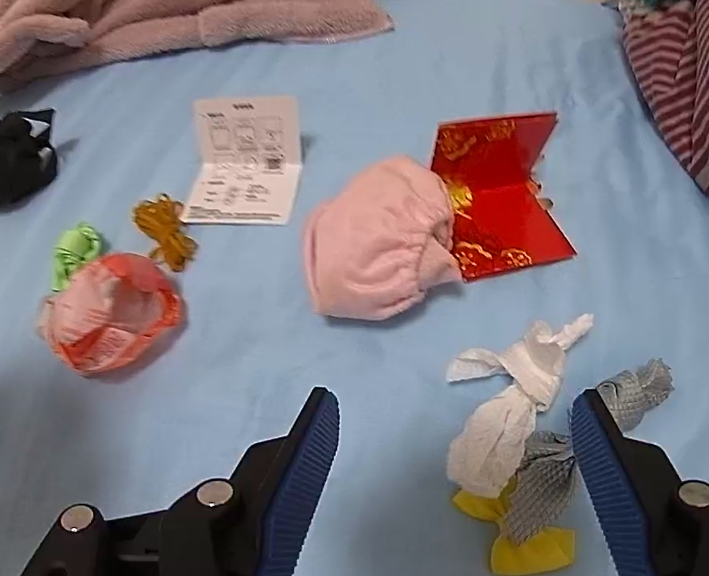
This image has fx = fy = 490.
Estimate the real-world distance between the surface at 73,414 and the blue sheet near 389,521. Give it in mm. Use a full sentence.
The segment joining the surface at 73,414 and the blue sheet near 389,521 has a length of 211 mm.
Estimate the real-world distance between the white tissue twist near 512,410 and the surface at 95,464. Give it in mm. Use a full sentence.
The segment joining the white tissue twist near 512,410 and the surface at 95,464 has a length of 252 mm.
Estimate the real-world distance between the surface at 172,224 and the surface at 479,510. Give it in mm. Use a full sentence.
The segment joining the surface at 172,224 and the surface at 479,510 has a length of 278 mm.
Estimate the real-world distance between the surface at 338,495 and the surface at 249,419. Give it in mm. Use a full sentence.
The segment joining the surface at 338,495 and the surface at 249,419 has a length of 67 mm.
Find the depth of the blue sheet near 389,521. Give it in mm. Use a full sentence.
The blue sheet near 389,521 sits 234 mm from the camera.
